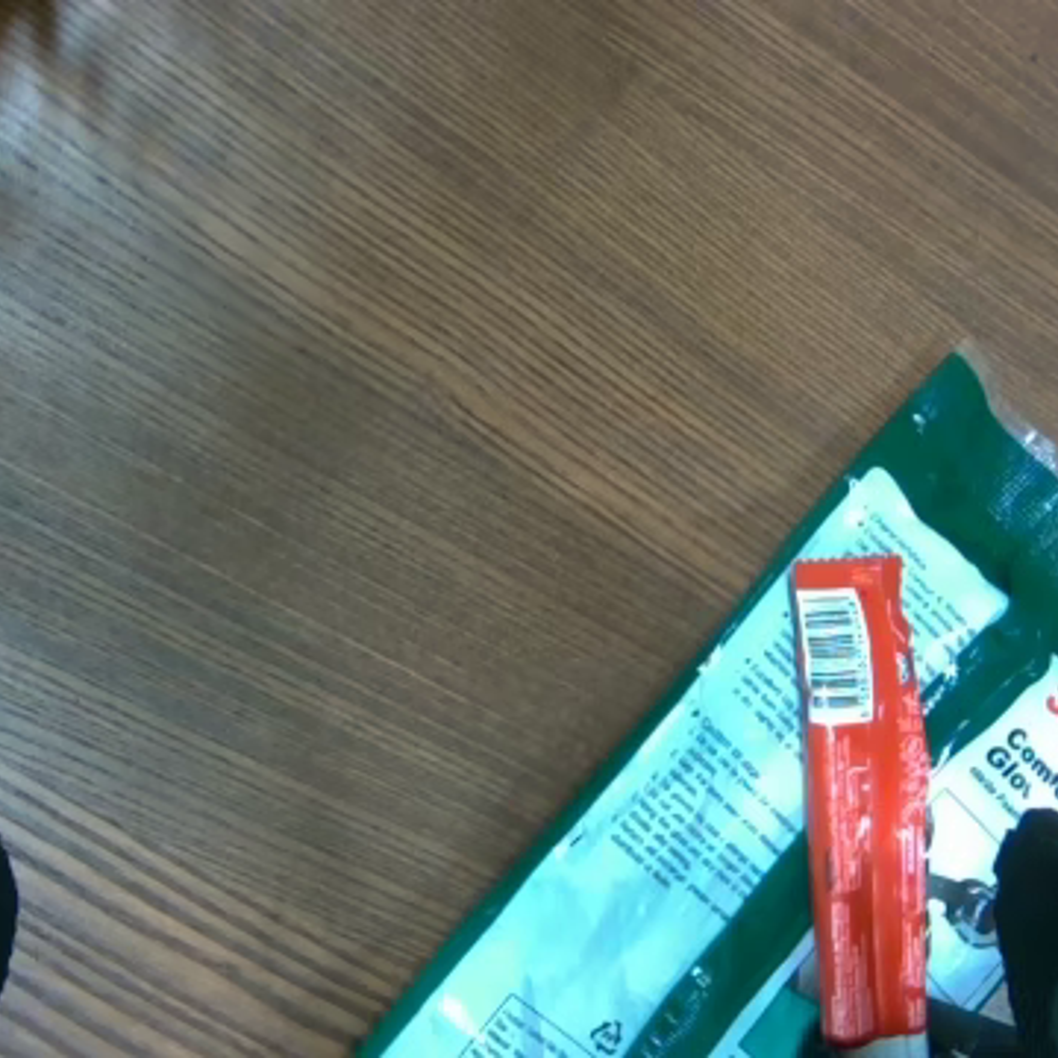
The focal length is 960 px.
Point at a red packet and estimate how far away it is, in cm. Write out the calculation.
Position in the image: (865, 739)
Edge pixels: (810, 811), (924, 803)
Apparent span = sqrt((924 - 810)^2 + (811 - 803)^2) = 114 px
Physical span ≈ 2.7 cm
Depth = focal length * physical span / apparent span = 960 * 2.7 / 114 = 22.7 cm
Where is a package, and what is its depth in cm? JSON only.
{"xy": [630, 953], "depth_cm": 23.1}
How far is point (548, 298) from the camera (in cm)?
23.5
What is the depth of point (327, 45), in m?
0.222
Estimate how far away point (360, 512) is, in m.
0.226
